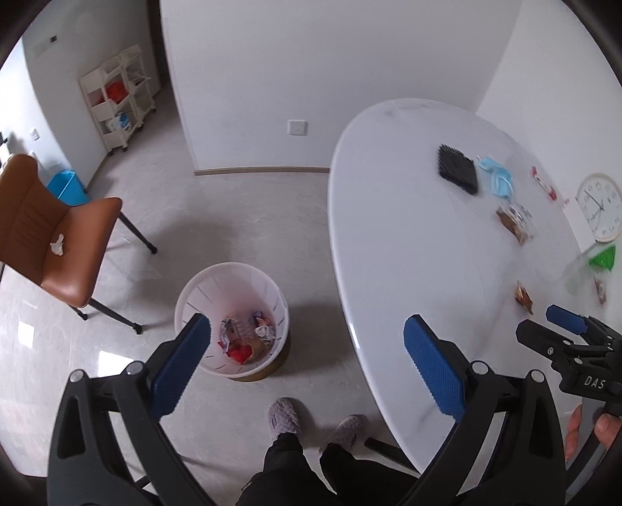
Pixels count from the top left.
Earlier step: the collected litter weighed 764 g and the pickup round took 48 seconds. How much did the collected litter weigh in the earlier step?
It weighed 764 g.
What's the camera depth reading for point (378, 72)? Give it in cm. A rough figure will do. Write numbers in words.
eighty-seven centimetres
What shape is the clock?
The clock is round.
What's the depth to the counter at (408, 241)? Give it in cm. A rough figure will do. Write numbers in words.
thirty-four centimetres
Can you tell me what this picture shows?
It shows a room seen from above, with black grippers with blue pads in front of a white table holding scattered items, a waste bin with wrappers on the floor and a brown chair to the left.
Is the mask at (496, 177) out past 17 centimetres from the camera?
yes
